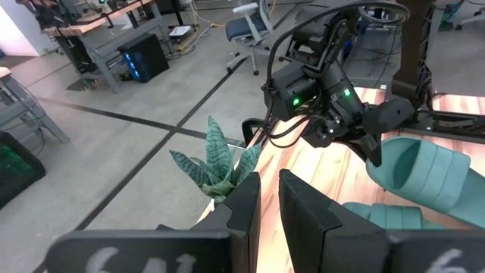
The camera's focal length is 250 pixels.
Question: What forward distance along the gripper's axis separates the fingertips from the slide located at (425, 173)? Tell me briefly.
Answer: About 26.1 cm, forward only.

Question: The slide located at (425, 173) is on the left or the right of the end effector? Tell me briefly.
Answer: Right, as far as I can tell.

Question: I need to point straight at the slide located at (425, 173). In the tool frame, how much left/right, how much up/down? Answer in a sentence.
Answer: It's 28.6 cm to the right and 13.4 cm down.

